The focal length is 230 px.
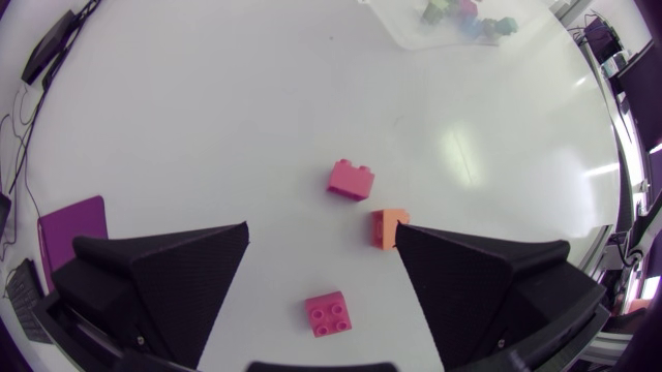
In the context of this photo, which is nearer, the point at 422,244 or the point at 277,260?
the point at 422,244

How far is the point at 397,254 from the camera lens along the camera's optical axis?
192 millimetres

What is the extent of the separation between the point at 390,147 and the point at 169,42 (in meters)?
0.30

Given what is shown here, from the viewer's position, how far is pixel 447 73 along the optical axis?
0.24 metres

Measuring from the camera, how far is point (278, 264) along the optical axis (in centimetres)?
18.5

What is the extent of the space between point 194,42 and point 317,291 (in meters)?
0.31

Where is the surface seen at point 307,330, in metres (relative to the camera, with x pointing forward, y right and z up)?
(0.172, -0.012, -0.144)

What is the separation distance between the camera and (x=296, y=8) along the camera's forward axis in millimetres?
248

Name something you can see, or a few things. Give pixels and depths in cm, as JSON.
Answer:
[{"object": "orange brick", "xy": [386, 227], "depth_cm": 16.6}]

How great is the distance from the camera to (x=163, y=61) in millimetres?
223

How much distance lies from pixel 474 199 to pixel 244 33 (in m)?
0.32

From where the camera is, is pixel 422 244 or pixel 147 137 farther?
pixel 147 137

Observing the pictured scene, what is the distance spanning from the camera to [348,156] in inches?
8.21

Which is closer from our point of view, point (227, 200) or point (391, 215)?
point (391, 215)

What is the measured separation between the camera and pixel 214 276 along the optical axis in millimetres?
73

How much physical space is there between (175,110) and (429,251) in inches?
9.98

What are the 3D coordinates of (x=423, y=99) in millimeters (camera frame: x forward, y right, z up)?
(228, 110, 74)

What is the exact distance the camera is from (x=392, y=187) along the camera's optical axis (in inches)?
8.07
